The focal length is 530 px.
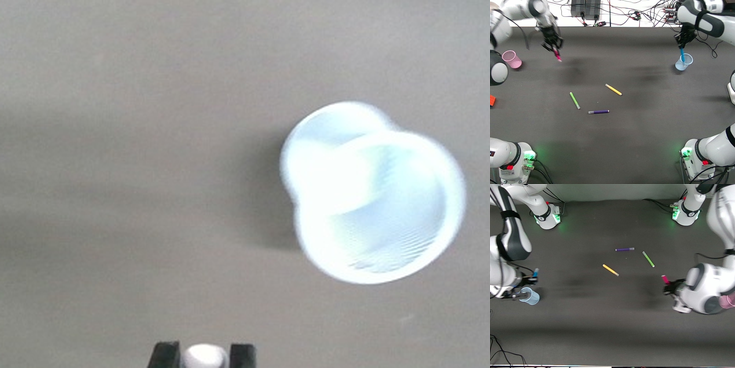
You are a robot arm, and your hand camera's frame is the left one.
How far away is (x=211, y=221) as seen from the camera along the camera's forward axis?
1.298ft

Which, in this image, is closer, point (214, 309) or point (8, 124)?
point (8, 124)

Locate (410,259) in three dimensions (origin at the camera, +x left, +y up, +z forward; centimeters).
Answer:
(-9.7, -4.5, 31.6)

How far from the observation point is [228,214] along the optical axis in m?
0.395

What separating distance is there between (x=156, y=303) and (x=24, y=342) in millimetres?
111

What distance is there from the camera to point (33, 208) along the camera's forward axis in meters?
0.383

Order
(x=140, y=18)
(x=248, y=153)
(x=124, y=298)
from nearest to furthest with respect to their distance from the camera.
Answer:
1. (x=140, y=18)
2. (x=248, y=153)
3. (x=124, y=298)

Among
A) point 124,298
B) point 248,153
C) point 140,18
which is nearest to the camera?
point 140,18

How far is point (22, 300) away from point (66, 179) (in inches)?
4.14

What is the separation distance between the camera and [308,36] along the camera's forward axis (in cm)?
36.2

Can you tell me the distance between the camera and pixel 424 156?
1.103ft

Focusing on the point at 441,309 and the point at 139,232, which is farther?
the point at 441,309

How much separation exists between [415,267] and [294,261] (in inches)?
4.58

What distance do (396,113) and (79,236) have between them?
0.248 meters

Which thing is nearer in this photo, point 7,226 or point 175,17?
point 175,17

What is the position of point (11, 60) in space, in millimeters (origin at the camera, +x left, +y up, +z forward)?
(156, 83, 352)

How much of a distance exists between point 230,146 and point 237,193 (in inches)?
1.39

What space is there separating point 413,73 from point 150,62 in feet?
0.595

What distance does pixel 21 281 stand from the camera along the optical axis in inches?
15.72

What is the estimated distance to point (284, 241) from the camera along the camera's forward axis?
405mm

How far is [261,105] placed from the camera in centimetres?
37.3

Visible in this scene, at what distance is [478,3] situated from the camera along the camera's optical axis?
1.194ft

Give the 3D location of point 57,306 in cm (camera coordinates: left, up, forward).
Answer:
(14.6, -9.5, 40.7)
